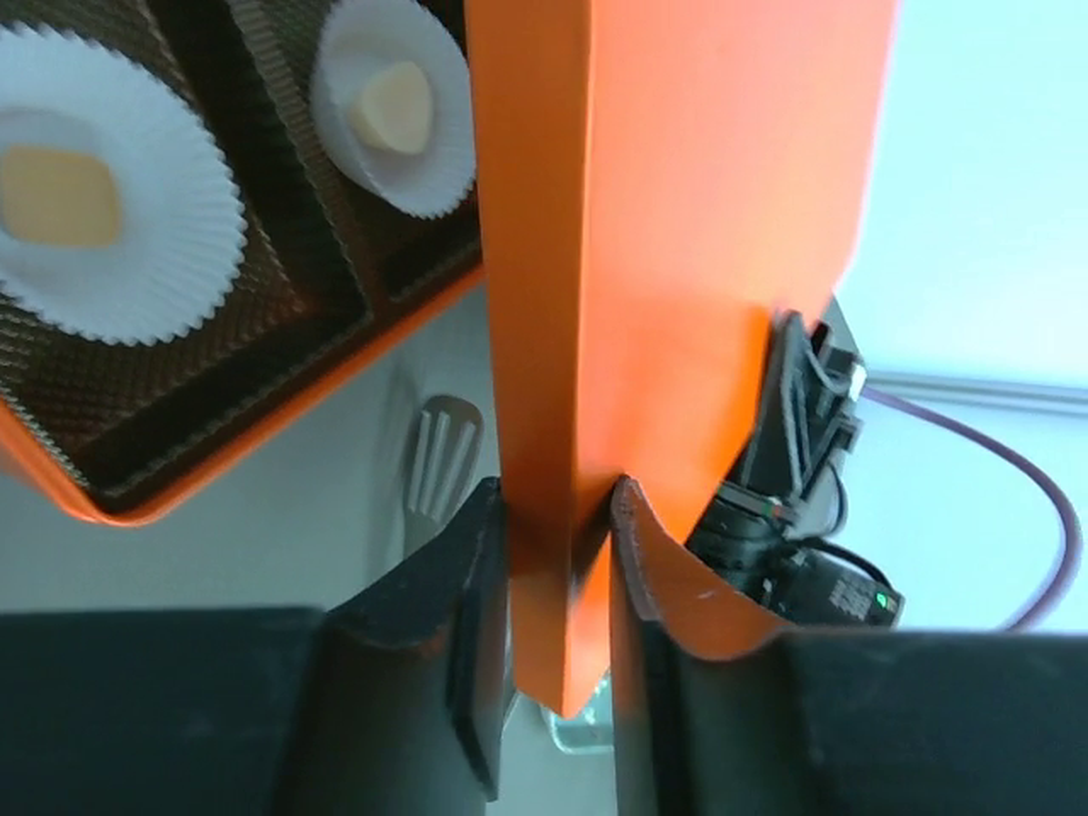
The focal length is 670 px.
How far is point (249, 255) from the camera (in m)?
0.221
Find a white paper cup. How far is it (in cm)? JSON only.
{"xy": [73, 94], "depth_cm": 16.7}
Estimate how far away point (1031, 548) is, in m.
0.860
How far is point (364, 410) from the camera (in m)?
0.281
